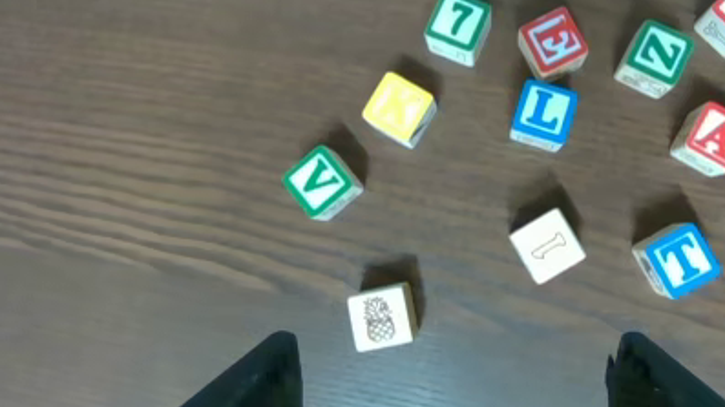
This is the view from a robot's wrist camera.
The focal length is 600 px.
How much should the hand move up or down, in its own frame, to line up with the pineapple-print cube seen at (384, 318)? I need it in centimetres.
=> down: 14.2 cm
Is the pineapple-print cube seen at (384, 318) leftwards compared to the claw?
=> yep
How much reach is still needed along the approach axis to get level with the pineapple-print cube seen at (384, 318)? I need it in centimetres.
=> 17.3 cm
